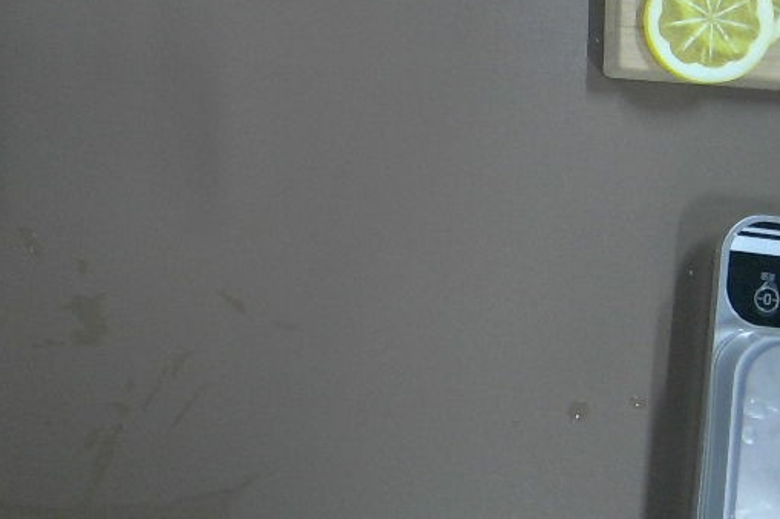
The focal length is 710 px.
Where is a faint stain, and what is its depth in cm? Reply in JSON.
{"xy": [85, 308], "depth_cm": 32.3}
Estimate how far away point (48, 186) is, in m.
0.324
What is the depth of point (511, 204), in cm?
33.9
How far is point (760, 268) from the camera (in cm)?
32.5
